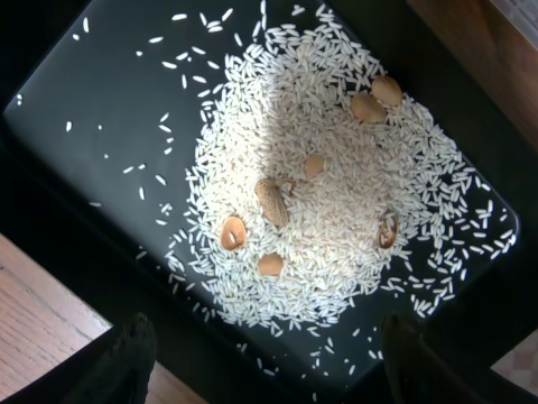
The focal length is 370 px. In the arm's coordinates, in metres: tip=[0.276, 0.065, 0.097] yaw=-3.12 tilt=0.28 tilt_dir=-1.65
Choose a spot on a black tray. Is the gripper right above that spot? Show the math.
Black tray: pixel (24, 195)
Spot straight below the gripper: (257, 231)
Offset right in the picture ≈ -0.118 m
Offset up in the picture ≈ 0.020 m
Picture right, in the arm's axes = (cos(yaw), sin(yaw)) = (cos(-3.12), sin(-3.12)) = (-1.000, -0.022)
Picture up, in the arm's axes = (-sin(yaw), cos(yaw)) = (0.022, -1.000)
Move = offset right × picture right + offset up × picture up = -0.118 × (-1.000, -0.022) + 0.020 × (0.022, -1.000) = (0.118, -0.017) m
Goal = tip + move = (0.276, 0.065) + (0.118, -0.017) = (0.394, 0.048) m
Length of the move = √(0.118² + (-0.017)²) = 0.119 m
Lined up (within 0.02 m)? 0.119 ≥ 0.02, so no
